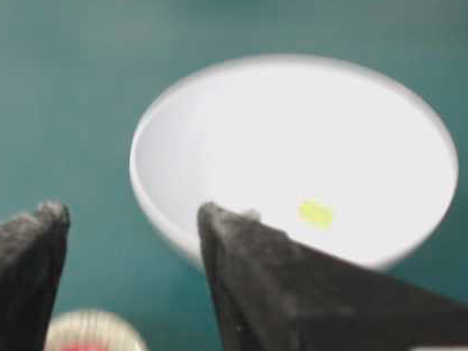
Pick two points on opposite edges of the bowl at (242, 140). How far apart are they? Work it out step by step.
Real span ≈ 15.4 cm
Edge pixels: (130, 155), (458, 165)
Span in pixels = √((458 − 130)² + (165 − 155)²) = 328 px
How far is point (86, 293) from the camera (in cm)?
38.1
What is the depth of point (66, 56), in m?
0.540
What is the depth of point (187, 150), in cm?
40.0
